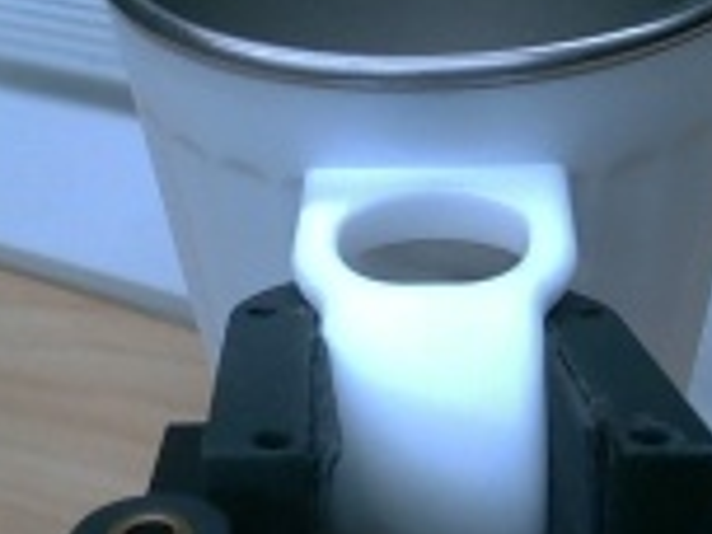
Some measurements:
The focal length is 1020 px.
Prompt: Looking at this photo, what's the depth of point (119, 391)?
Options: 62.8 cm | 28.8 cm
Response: 28.8 cm

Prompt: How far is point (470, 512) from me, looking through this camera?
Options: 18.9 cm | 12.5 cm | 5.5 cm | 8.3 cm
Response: 8.3 cm

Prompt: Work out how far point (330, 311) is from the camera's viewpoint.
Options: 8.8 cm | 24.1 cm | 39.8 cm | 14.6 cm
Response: 8.8 cm

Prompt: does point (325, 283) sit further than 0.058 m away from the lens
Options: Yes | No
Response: Yes

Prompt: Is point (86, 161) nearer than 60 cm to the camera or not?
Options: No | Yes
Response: Yes

